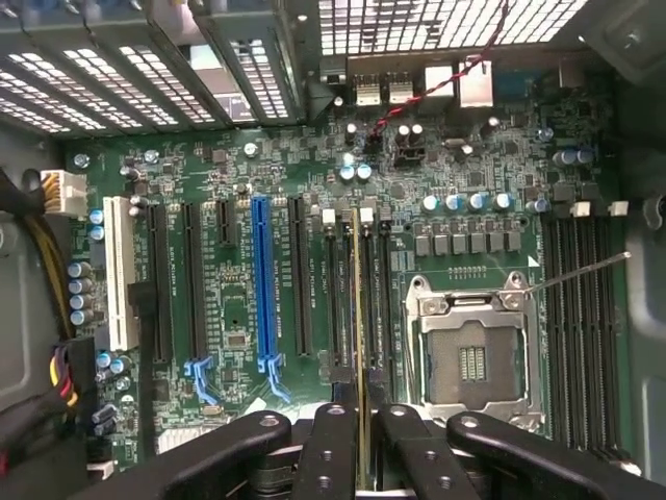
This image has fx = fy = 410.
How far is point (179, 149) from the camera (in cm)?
24.1
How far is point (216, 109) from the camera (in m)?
0.212
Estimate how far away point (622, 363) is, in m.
0.234
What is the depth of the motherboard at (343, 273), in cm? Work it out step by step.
Physical span ≈ 30.2 cm
Edge pixels: (71, 287), (598, 260)
Span in the image = √((598 - 71)² + (287 - 260)²) = 528 px
Distance from the camera = focal length · physical span / span in the image = 410 · 30.2 / 528 = 23.5 cm
